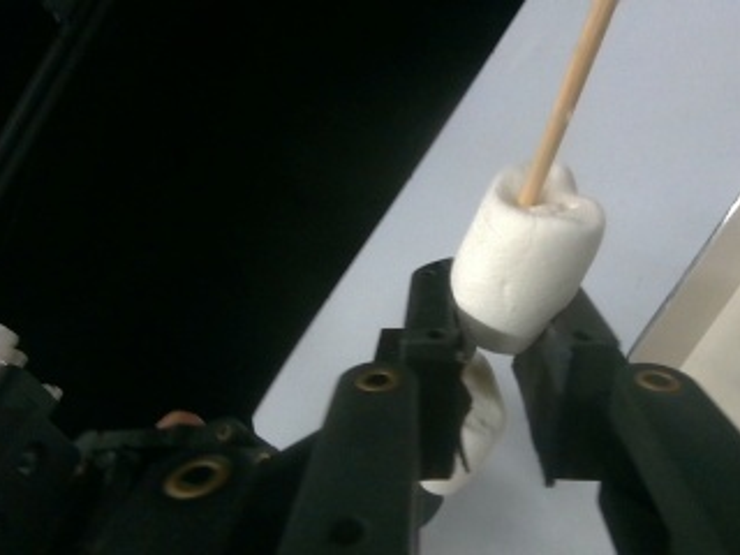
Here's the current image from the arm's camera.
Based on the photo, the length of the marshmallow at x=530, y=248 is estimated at 0.035m.
